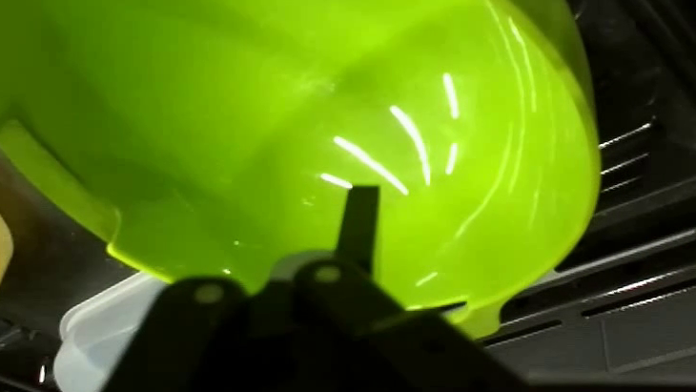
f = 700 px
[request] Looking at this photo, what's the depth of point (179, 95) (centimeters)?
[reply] 26.7 cm
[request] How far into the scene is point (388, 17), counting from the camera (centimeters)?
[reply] 24.1 cm
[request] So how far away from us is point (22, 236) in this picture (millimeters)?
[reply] 452 mm
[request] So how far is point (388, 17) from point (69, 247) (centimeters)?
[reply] 29.9 cm
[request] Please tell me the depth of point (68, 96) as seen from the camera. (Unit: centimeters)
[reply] 24.5 cm
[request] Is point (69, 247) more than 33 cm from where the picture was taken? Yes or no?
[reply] yes
